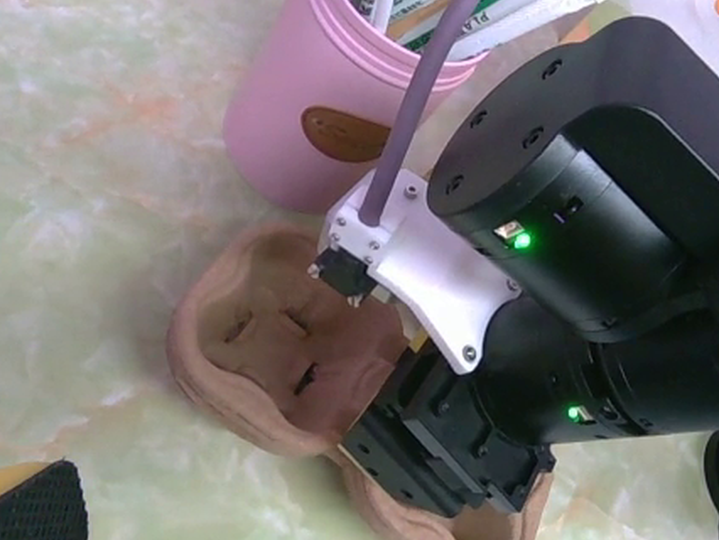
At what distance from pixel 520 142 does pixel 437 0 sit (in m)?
0.21

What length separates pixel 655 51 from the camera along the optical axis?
0.14 metres

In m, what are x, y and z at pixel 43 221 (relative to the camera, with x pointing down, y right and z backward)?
(-0.026, -0.167, -0.356)

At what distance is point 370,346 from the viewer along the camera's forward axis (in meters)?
0.35

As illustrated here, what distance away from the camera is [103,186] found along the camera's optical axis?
0.38 m

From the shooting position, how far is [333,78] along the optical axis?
12.93 inches

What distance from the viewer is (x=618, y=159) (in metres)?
0.14

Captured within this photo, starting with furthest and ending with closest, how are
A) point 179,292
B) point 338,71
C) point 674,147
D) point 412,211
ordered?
point 179,292, point 338,71, point 412,211, point 674,147

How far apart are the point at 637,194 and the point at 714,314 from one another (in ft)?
0.12

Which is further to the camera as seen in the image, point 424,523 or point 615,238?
point 424,523

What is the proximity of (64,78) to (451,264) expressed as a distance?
0.918 feet

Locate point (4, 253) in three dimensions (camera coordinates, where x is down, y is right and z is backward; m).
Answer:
(-0.008, -0.179, -0.342)

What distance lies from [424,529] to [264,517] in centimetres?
8.6

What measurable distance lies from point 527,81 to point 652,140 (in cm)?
4.4

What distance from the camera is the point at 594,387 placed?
20.6 cm

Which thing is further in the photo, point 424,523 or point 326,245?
point 424,523

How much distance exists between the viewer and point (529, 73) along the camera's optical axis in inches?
6.69

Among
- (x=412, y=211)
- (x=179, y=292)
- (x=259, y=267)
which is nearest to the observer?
(x=412, y=211)

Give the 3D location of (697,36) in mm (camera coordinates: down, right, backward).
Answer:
(-116, 169, -317)

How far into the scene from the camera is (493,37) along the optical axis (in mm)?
314

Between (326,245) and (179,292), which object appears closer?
(326,245)

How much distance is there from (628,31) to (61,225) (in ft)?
1.01

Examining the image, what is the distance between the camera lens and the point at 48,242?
1.159 feet
